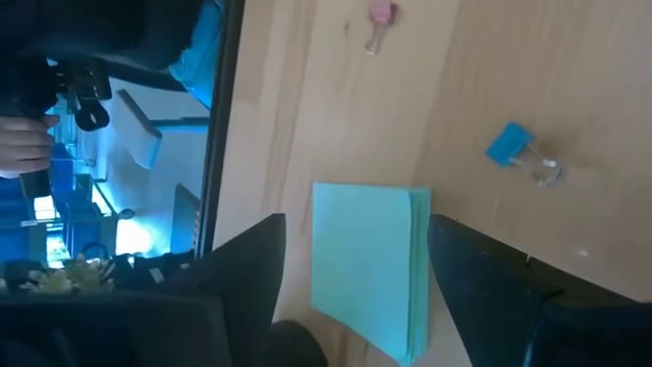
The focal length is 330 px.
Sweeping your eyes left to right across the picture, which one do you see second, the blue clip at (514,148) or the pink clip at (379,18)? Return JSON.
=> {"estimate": "the blue clip"}
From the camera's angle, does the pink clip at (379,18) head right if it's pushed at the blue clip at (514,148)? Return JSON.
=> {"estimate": "yes"}
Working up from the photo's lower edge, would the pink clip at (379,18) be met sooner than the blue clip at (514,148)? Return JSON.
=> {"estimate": "no"}
